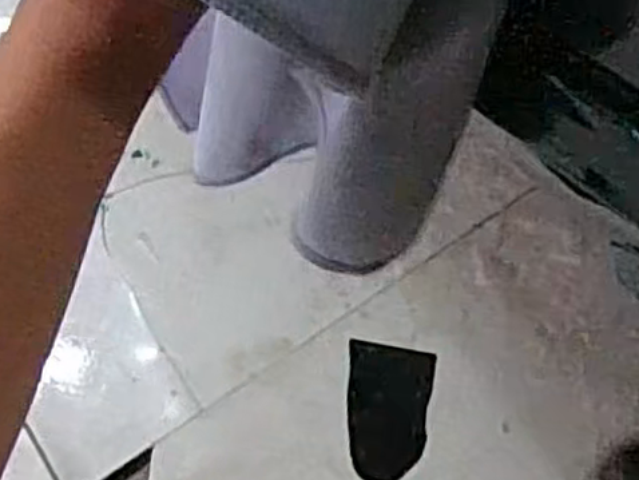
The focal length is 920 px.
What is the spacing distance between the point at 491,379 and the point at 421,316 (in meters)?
0.072

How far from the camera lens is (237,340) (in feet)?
2.442

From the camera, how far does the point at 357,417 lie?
71.3 centimetres

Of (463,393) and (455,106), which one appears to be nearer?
(455,106)

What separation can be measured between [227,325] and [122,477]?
0.144m

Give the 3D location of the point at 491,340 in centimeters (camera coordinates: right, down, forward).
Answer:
(13.4, 7.8, 74.3)

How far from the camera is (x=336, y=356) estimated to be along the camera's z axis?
73.7cm

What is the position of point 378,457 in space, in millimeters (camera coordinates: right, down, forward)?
(43, 160, 695)

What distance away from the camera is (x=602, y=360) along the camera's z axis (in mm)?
724

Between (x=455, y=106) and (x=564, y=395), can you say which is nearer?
(x=455, y=106)

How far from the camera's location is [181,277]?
2.536 feet

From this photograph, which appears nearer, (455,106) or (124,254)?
(455,106)

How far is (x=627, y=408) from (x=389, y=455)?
17.7 cm

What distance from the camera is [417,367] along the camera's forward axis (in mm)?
734

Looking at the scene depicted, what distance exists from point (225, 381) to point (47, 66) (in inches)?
22.17

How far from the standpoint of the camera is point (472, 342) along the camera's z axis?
0.743 meters

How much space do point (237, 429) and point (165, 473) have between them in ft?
0.206

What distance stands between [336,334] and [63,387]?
21.9cm

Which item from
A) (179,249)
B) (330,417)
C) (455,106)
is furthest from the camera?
(179,249)

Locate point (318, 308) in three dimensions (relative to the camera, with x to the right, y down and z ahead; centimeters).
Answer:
(-0.1, 5.5, 75.7)

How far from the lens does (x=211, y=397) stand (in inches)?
28.43

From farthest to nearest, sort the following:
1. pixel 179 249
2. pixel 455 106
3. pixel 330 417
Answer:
pixel 179 249
pixel 330 417
pixel 455 106

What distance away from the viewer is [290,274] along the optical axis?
2.516 ft
